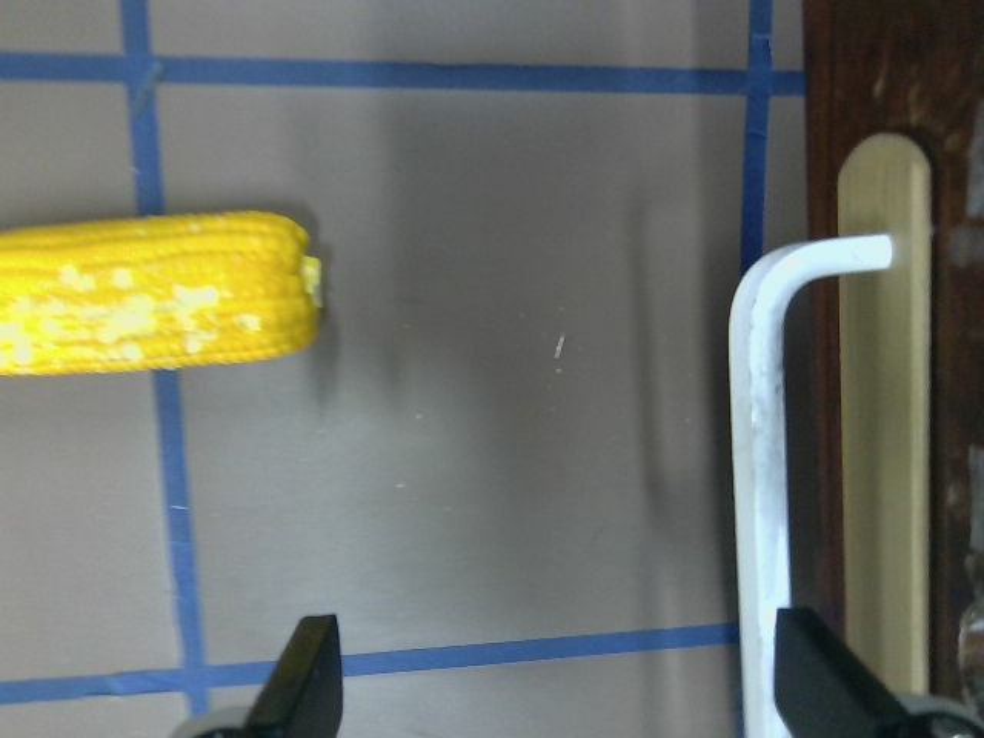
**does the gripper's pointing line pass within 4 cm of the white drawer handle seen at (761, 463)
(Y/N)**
N

